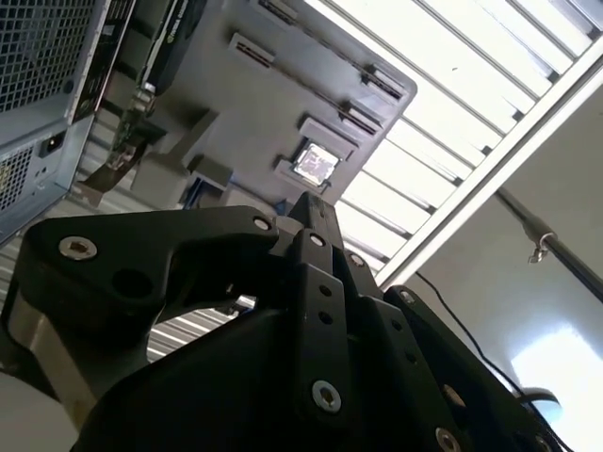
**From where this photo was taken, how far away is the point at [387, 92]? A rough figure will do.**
33 cm

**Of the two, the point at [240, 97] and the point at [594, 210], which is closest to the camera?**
the point at [240, 97]

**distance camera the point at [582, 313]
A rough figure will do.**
146 cm

